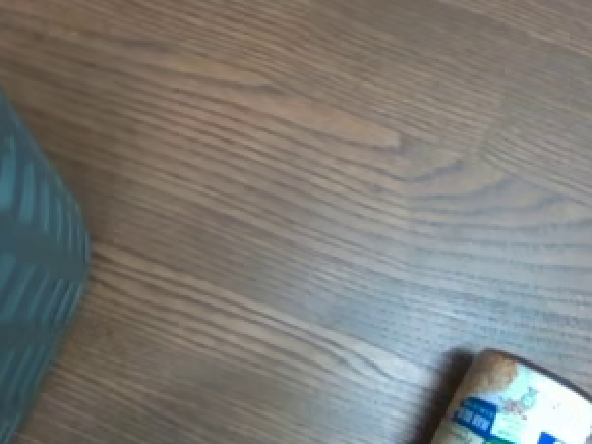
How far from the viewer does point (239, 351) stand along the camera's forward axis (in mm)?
367

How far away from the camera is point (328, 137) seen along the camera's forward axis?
39.2 cm

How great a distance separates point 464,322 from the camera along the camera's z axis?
1.224ft

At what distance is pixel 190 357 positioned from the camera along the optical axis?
0.366 m

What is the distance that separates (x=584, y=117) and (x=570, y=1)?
7.4 cm

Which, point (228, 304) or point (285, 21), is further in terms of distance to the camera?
point (285, 21)

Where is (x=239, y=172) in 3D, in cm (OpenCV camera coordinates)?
(-3.3, -2.8, 38.7)

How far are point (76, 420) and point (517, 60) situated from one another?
13.05 inches

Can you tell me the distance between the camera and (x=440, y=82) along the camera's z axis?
0.401 metres

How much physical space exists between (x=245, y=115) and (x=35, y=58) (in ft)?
0.415

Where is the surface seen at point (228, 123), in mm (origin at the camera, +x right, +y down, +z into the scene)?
(-39, -57, 392)

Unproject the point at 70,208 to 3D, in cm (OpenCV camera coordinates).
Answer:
(-10.0, -0.5, 29.6)

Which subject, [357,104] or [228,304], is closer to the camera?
[228,304]

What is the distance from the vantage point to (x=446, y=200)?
0.387m

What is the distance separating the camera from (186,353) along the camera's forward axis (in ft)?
1.200

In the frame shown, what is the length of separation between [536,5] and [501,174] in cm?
11.0

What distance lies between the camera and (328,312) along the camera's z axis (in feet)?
1.222

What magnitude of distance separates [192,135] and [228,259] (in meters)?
0.076

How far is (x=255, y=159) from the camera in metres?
0.388

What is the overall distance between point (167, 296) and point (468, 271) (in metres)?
0.172

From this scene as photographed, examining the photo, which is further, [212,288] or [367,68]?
[367,68]
